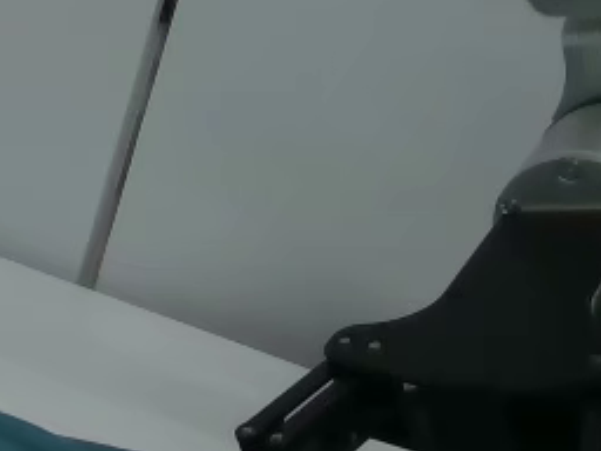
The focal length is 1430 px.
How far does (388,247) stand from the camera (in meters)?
0.828

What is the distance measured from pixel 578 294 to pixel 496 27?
0.422m

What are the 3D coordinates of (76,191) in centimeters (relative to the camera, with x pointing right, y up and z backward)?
(-13.3, 2.0, -84.5)

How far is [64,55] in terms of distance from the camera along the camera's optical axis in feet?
2.724

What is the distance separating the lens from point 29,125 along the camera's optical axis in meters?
0.841

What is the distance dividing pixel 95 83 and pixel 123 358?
0.180 metres

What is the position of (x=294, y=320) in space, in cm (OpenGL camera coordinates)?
(-0.4, -5.5, -84.2)

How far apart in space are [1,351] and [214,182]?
7.45 inches

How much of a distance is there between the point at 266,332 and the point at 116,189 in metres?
0.122

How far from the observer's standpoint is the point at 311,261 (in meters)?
0.835

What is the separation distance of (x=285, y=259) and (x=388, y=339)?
0.438 meters

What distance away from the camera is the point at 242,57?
0.817 meters

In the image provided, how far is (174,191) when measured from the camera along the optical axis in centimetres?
83.7

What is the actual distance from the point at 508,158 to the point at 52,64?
267mm

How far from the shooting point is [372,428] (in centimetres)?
40.1

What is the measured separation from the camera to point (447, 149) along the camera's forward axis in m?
0.813

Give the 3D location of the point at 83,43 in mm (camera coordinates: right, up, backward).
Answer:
(-127, 107, -828)

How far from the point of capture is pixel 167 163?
0.834m
